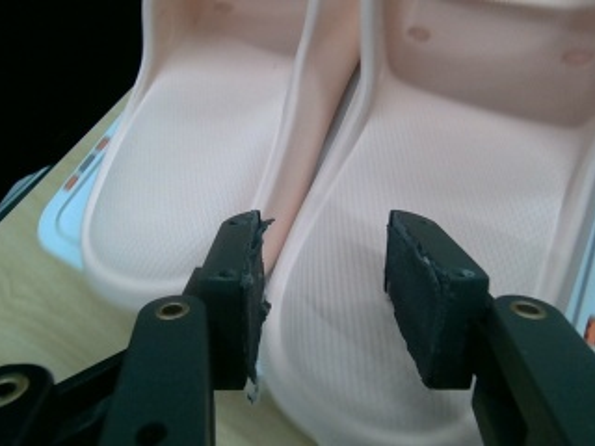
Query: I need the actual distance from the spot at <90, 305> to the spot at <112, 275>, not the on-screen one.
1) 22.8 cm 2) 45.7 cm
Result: 1
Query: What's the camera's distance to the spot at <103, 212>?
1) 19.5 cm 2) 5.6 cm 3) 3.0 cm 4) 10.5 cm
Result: 1
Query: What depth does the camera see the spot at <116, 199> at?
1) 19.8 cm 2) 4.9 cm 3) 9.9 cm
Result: 1
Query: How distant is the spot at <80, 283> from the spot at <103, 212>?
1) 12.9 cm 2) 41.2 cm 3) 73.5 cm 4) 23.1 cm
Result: 4
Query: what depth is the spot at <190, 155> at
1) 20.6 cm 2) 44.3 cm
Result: 1
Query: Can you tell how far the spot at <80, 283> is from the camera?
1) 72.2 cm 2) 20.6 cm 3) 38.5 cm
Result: 3
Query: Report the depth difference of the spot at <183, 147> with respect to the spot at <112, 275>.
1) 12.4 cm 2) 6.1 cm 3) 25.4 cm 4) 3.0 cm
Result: 4
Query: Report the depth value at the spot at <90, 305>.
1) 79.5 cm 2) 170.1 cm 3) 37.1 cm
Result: 3
